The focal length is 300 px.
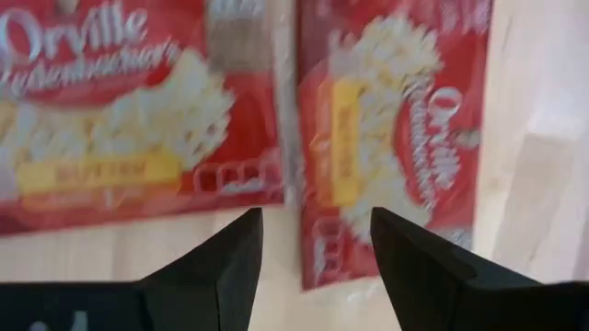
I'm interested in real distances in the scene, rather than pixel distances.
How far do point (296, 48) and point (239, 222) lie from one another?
0.083 m

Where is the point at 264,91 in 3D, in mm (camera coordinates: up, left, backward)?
(34, 12, -131)

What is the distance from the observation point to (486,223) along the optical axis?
0.182 m

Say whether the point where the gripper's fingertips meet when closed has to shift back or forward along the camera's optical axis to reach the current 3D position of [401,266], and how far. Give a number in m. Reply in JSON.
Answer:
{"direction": "back", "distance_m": 0.027}

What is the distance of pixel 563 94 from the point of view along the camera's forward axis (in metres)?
0.179

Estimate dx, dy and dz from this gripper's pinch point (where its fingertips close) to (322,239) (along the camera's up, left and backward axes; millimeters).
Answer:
(-17, -5, -39)

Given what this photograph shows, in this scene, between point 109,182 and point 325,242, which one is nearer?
point 109,182

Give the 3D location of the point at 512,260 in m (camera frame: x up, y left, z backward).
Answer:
(-0.061, -0.145, -0.194)

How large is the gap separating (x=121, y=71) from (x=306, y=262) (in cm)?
11.9

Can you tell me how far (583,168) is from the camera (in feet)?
0.638

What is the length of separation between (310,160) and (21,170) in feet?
0.381

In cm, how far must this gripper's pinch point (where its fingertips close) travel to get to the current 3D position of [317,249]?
4.5

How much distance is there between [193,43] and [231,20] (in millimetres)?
18

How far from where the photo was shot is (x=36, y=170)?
115mm

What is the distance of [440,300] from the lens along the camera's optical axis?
0.066 m

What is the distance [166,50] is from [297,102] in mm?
58

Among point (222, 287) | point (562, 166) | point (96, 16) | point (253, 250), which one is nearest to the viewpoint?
point (222, 287)

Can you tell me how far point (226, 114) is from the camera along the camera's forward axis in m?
0.127

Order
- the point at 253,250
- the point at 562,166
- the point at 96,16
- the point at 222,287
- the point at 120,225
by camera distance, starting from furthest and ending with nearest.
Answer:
1. the point at 562,166
2. the point at 120,225
3. the point at 96,16
4. the point at 253,250
5. the point at 222,287

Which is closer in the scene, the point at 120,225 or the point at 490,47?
the point at 120,225

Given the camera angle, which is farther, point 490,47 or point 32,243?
point 490,47

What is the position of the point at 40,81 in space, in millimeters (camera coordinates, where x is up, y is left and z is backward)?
(33, 94, -110)

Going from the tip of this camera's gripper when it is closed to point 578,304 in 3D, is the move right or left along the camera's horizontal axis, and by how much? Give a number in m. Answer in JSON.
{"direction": "right", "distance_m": 0.026}

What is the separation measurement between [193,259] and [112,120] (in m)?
0.082

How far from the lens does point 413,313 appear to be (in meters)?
0.077

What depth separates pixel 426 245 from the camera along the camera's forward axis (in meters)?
0.074

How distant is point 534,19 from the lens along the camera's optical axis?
0.165 meters
